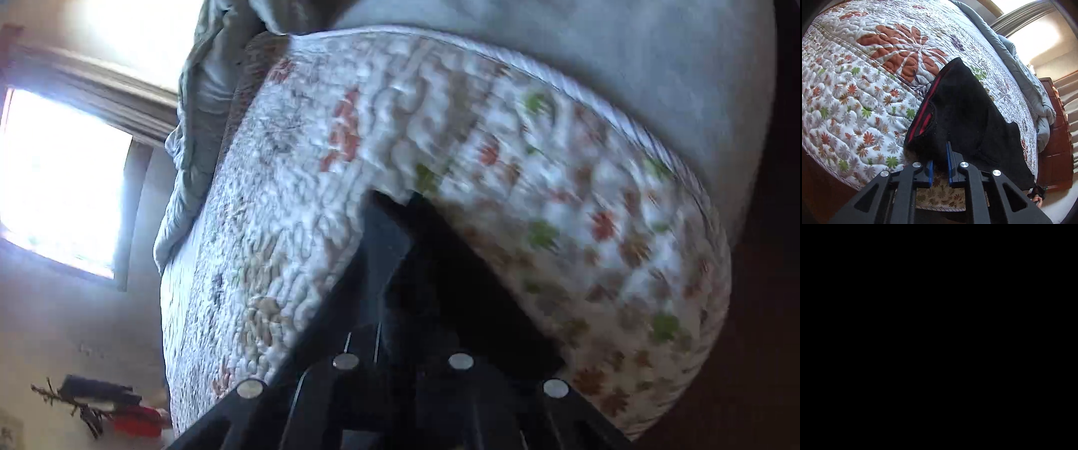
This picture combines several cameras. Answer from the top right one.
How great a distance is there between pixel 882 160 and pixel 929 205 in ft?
0.309

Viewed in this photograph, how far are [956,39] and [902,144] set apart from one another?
1.208 feet

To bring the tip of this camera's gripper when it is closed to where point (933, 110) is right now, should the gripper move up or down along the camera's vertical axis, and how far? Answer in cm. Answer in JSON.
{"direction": "up", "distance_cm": 4.1}

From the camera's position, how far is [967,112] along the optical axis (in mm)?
152

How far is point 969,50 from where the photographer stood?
327 mm

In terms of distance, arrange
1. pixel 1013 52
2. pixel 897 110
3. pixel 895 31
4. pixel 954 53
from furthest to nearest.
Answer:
pixel 1013 52 → pixel 954 53 → pixel 895 31 → pixel 897 110

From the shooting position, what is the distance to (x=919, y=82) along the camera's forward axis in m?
0.156

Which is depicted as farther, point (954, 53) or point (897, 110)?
point (954, 53)

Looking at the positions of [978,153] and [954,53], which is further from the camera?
[954,53]

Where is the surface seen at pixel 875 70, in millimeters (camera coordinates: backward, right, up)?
(-118, -90, 65)

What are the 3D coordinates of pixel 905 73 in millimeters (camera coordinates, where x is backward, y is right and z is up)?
(-146, -53, 67)

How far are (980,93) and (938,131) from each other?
0.344ft

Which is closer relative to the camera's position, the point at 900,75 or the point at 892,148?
the point at 892,148

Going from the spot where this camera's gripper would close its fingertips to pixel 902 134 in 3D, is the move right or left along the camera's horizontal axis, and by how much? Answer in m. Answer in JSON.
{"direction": "left", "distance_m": 0.044}

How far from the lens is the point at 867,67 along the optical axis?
4.34 inches

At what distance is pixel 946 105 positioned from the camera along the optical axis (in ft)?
0.428

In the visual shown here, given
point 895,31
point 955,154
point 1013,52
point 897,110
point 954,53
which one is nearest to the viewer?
point 955,154

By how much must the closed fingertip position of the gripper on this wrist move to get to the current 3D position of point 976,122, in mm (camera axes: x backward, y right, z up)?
(-30, 59, 26)

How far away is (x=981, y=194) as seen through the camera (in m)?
0.045

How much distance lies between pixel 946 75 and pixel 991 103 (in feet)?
0.368

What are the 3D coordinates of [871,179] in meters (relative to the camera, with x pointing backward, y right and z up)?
(-0.083, -0.074, -0.068)

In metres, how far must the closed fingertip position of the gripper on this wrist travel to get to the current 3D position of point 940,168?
0.033

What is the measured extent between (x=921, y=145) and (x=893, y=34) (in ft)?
0.677

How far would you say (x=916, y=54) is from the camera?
0.166 meters

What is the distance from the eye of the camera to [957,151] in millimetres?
131

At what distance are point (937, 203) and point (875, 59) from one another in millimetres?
234

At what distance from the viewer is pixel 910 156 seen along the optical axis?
0.382 feet
